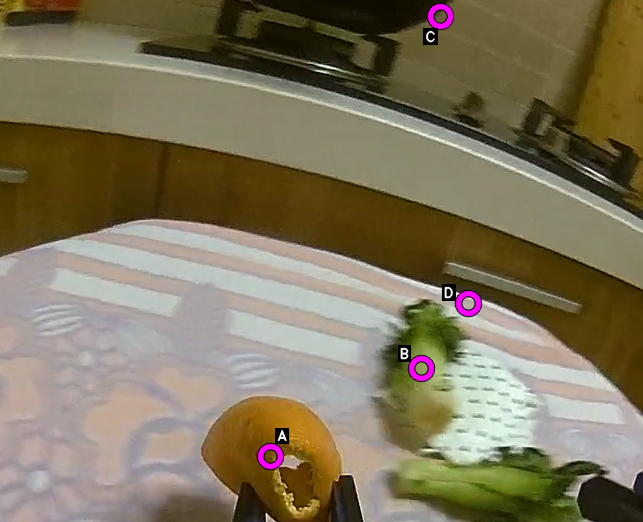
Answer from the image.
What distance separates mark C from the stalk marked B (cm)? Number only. 81.3
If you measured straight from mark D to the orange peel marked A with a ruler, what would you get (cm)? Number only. 28.9
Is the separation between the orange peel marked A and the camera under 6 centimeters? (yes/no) No
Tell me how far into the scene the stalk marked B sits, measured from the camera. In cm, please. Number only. 24.1
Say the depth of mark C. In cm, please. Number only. 85.0
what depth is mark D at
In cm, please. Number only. 36.8
